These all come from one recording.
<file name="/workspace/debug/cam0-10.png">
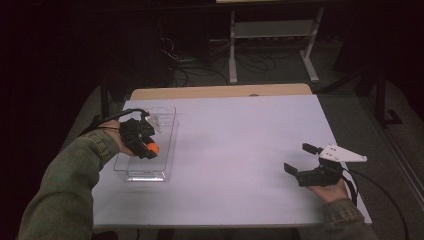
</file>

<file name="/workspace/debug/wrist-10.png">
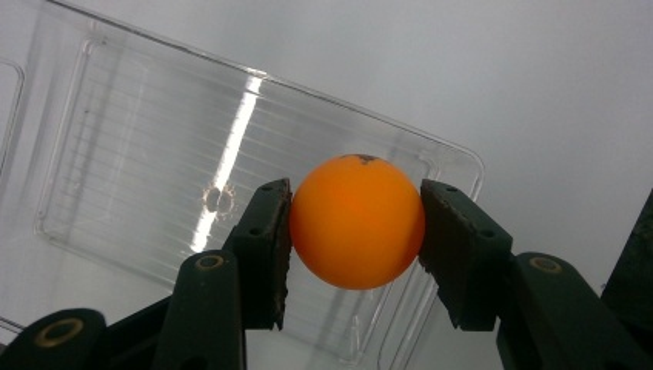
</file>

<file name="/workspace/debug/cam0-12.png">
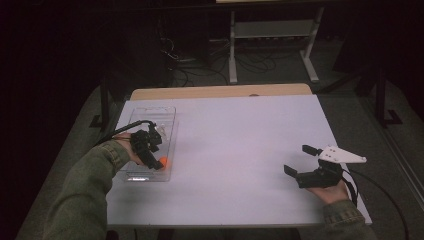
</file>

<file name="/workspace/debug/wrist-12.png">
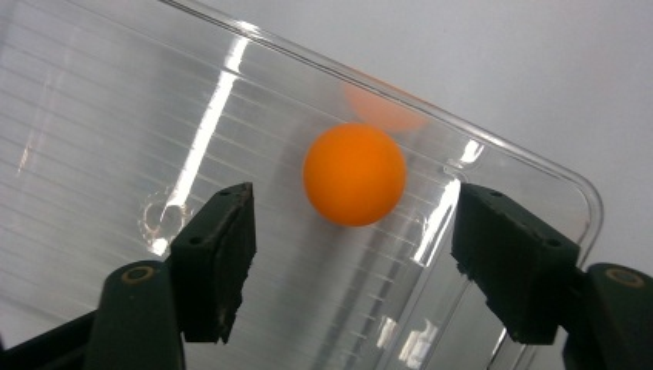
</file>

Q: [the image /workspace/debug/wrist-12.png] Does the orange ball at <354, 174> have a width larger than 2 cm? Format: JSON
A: {"answer": true}
